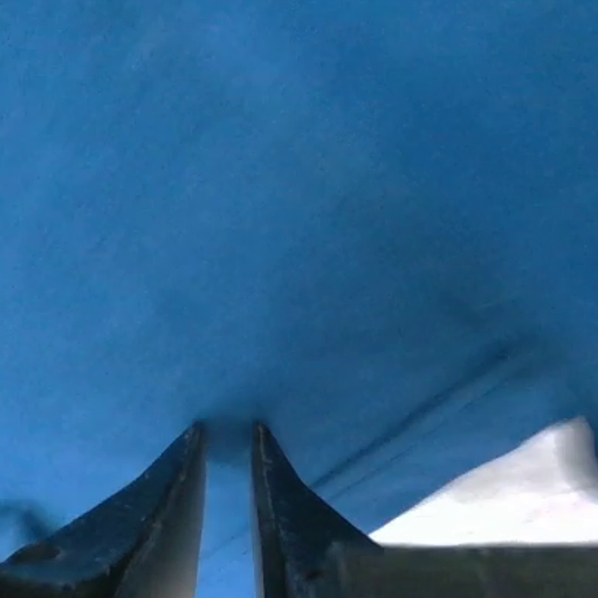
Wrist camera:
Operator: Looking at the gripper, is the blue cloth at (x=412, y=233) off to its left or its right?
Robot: right
